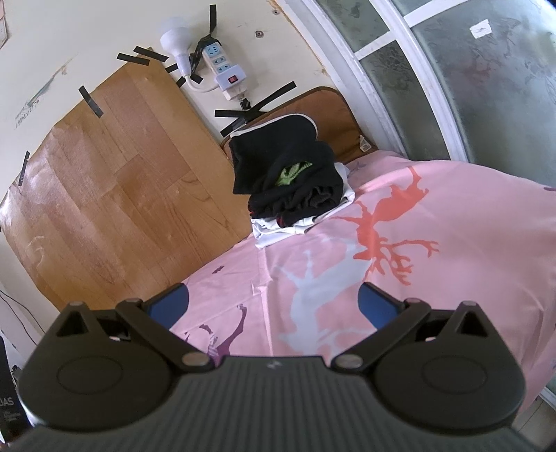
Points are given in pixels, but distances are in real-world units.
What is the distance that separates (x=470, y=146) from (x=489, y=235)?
265 mm

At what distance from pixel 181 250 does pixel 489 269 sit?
64.3 centimetres

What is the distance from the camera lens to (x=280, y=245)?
0.46m

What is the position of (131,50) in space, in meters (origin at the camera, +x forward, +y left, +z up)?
(0.497, 0.372, 0.453)

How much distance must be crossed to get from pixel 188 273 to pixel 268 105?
484 mm

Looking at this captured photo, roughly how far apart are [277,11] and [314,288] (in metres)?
0.71

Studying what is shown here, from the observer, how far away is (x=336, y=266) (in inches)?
12.29

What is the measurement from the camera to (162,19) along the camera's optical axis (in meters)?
0.49

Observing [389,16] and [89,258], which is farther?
[89,258]

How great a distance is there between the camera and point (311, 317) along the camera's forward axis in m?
0.27

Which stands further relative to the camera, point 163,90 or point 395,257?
point 163,90

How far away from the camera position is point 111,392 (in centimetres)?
3.8

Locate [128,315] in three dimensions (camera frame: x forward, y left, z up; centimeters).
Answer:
(7.2, 4.8, -3.1)

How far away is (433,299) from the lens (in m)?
0.19

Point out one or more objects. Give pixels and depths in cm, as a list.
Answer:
- bare bulb (175,40): 45.0 cm

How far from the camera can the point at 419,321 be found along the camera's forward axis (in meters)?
0.07

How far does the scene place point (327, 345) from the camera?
0.22 metres

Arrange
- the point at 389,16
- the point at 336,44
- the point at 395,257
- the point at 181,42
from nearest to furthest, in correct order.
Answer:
1. the point at 395,257
2. the point at 389,16
3. the point at 181,42
4. the point at 336,44
